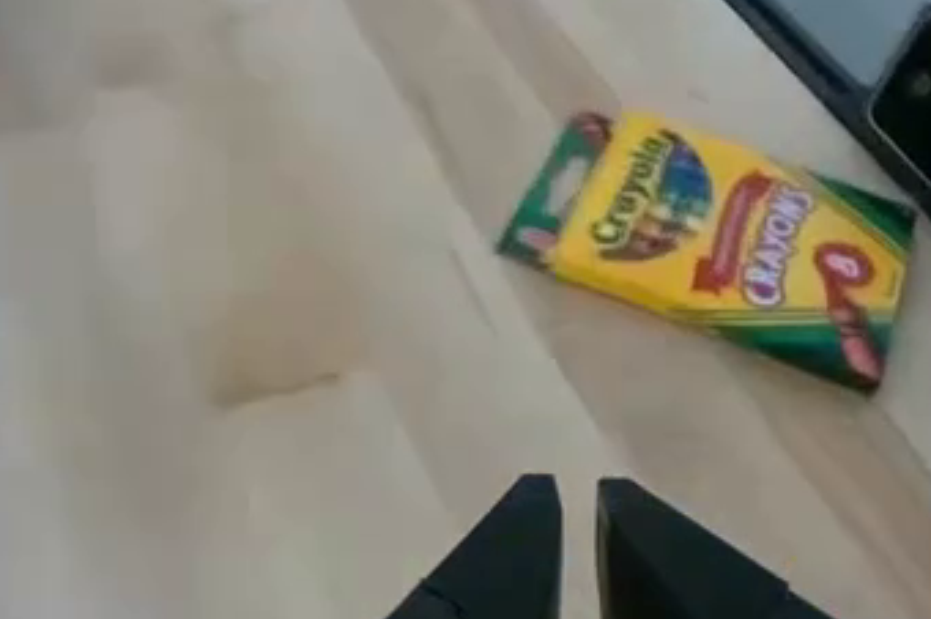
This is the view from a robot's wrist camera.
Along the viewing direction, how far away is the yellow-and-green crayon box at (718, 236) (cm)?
26.0cm
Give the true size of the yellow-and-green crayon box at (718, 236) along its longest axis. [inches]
4.5in
